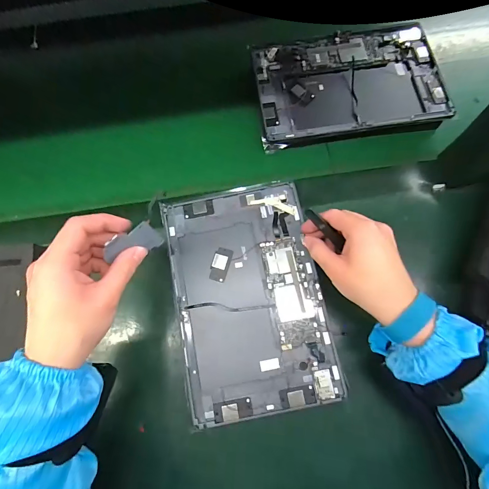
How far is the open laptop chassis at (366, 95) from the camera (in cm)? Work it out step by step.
Opposite edges: (258, 99), (440, 72)
Real span: about 25.8 cm
Span in the image = sqrt((440 - 258)^2 + (99 - 72)^2) = 184 px
Focal length: about 310 px
Depth = focal length * real span / span in the image = 310 * 25.8 / 184 = 43.5 cm
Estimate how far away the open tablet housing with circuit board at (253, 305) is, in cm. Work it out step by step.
Opposite edges: (225, 191), (270, 414)
Real span: about 26.4 cm
Span in the image = sqrt((270 - 225)^2 + (414 - 191)^2) = 227 px
Depth = focal length * real span / span in the image = 310 * 26.4 / 227 = 36.1 cm
